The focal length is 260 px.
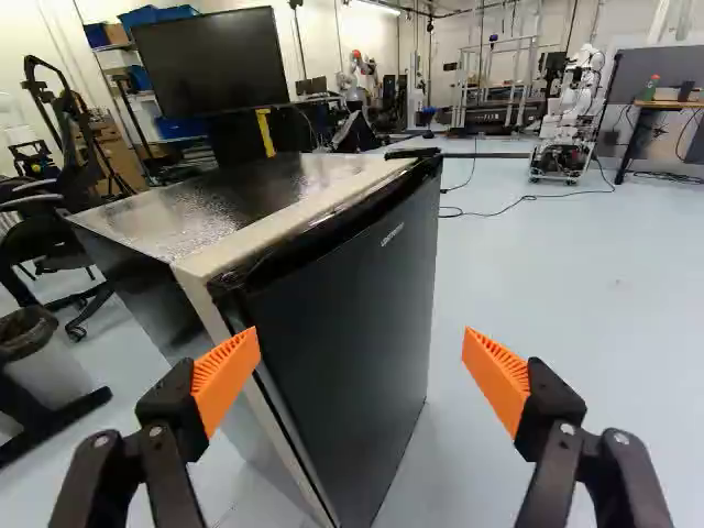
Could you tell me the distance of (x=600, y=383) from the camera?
36.23 inches

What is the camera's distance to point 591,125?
98.29 inches

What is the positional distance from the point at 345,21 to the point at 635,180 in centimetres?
672.5

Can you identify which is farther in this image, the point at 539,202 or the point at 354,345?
the point at 539,202

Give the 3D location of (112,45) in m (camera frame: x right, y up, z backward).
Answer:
(-2.457, 2.258, -2.426)

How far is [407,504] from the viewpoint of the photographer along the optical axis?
67.5 cm

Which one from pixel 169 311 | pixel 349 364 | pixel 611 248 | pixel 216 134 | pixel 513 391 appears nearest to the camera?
pixel 513 391

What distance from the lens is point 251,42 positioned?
2290 mm

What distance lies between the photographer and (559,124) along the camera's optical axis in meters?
2.51

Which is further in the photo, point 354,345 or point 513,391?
point 354,345

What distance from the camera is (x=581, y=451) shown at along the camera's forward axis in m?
0.10

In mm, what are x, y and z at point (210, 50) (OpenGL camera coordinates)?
(-1378, 2038, -2309)

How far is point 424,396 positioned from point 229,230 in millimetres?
809

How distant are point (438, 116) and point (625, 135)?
16.713 ft

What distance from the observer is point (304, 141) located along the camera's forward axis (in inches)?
160.85

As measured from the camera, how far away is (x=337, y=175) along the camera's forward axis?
16.39 inches

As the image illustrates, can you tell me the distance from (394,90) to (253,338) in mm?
8919
